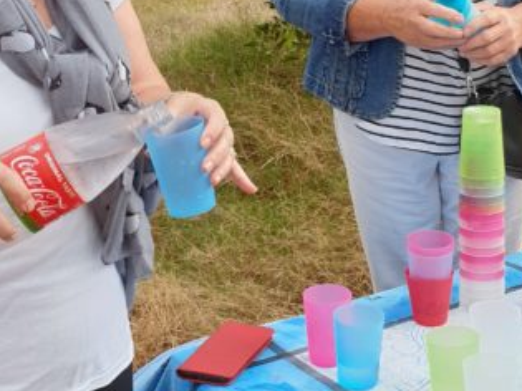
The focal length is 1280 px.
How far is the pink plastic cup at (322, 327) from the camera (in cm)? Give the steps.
Edge pixels: (332, 283), (312, 365)
Physical size ~ 15.0 cm
Size in the image = sqrt((332 - 312)**2 + (365 - 283)**2) = 84 px
Distance = focal length * physical size / size in the image = 1280 * 15.0 / 84 = 228.6 cm
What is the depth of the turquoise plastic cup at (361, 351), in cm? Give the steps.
Edge pixels: (359, 299), (359, 390)
Physical size ~ 15.9 cm
Size in the image = 390 - 299 = 91 px
Distance = focal length * physical size / size in the image = 1280 * 15.9 / 91 = 223.6 cm
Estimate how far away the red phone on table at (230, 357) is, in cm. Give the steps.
Edge pixels: (178, 376), (270, 328)
Physical size ~ 18.9 cm
Size in the image = sqrt((270 - 178)**2 + (376 - 328)**2) = 104 px
Distance = focal length * physical size / size in the image = 1280 * 18.9 / 104 = 232.6 cm
